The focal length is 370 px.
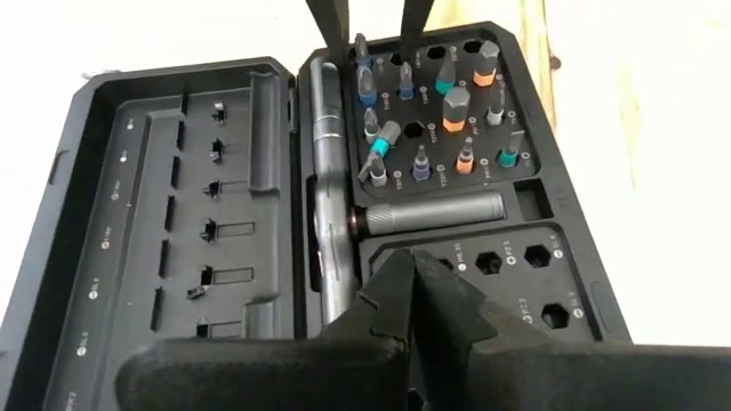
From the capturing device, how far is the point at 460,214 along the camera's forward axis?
0.436ft

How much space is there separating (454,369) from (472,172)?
9.0 cm

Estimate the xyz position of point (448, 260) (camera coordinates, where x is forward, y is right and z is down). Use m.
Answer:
(0.129, 0.028, 0.018)

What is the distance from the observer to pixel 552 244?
0.434 feet

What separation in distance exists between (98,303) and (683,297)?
20.9 cm

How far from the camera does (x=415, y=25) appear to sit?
0.140 meters

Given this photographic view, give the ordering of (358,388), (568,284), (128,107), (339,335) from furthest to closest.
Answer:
(128,107)
(568,284)
(339,335)
(358,388)

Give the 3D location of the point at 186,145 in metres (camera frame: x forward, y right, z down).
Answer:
(0.165, -0.082, -0.029)

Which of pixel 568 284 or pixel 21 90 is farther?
pixel 21 90

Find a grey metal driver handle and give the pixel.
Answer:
[326,171]

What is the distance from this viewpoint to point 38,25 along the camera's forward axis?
8.33 inches

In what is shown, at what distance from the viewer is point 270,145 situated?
15.9cm

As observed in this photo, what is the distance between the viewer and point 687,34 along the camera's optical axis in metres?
0.181

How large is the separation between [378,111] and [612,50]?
12.4 centimetres

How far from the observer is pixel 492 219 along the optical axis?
13.4 cm

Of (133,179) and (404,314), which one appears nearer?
(404,314)

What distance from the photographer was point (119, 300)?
135mm

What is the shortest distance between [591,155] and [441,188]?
0.227 feet
